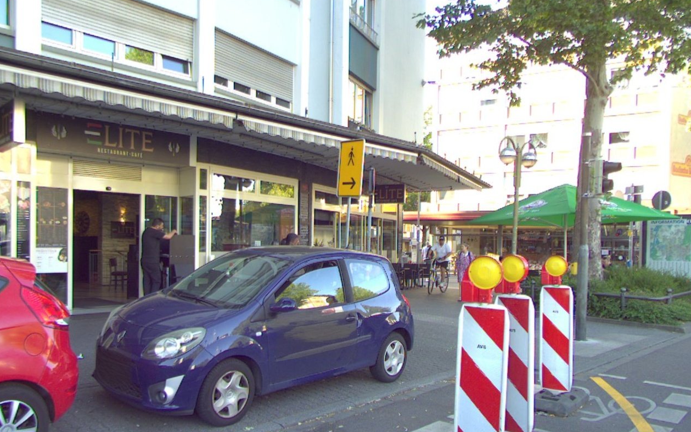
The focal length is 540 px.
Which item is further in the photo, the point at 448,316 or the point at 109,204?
the point at 109,204

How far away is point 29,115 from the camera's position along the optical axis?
8608 millimetres

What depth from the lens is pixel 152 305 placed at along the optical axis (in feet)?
15.7

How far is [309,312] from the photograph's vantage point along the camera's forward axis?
17.1ft

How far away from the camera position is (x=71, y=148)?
907 cm

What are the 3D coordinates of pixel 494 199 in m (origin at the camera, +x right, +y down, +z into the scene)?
(9.02, -0.92, 34.98)

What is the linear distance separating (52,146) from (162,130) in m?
2.16

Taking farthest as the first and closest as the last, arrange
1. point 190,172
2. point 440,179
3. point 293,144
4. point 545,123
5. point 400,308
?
1. point 545,123
2. point 440,179
3. point 293,144
4. point 190,172
5. point 400,308

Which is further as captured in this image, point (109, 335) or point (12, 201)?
point (12, 201)

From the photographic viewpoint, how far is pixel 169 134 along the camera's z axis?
415 inches

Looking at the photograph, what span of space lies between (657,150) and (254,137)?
27.8 m

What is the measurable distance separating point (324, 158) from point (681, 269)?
378 inches

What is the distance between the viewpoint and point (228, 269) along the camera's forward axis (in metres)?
5.44

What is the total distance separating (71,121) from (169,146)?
1894 millimetres

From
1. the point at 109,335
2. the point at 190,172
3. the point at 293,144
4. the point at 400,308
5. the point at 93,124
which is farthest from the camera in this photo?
the point at 293,144

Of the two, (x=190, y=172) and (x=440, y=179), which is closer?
(x=190, y=172)

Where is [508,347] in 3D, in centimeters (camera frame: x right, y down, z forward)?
(245, 194, 855)

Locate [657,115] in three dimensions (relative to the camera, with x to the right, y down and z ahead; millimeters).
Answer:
(16557, -5110, 31974)

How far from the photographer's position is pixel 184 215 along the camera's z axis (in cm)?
1146

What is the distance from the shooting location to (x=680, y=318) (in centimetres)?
1132

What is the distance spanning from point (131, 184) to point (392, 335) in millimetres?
6868

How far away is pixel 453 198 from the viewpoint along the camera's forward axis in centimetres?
3602

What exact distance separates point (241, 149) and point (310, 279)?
5.91 meters
